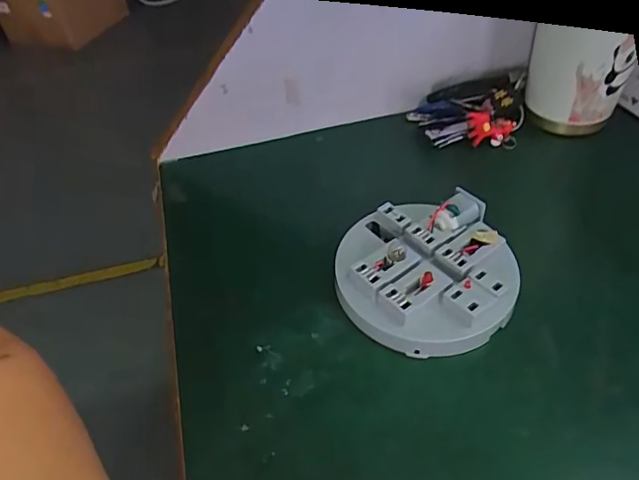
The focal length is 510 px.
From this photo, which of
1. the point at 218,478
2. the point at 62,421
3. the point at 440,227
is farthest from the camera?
the point at 440,227

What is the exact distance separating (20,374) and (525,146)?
1.278 ft

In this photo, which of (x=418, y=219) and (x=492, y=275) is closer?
(x=492, y=275)

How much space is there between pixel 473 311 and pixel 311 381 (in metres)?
0.092

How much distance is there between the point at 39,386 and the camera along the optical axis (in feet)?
0.891

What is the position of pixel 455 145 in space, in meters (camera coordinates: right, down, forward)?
(0.107, -0.074, 0.399)

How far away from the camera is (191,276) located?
17.90 inches

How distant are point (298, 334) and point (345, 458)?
0.231 ft

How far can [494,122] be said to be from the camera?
384 millimetres

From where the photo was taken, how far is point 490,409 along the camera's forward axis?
26.1cm

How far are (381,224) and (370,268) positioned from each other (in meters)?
0.047

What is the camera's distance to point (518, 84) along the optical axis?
40.6 cm

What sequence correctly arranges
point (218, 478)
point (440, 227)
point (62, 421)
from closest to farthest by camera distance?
1. point (218, 478)
2. point (62, 421)
3. point (440, 227)

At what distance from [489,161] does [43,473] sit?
0.362 metres

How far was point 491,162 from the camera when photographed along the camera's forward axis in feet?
1.366

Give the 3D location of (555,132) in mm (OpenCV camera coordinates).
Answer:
(192, -87, 414)

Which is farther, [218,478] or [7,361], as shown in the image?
[7,361]

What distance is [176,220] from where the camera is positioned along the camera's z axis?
0.405m

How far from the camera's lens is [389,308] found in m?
0.274

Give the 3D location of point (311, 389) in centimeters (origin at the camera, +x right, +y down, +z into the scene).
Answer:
(-0.4, 7.7, 26.4)

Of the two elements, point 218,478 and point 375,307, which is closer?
point 218,478

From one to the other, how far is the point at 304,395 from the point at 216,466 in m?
0.053

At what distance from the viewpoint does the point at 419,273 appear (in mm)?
286
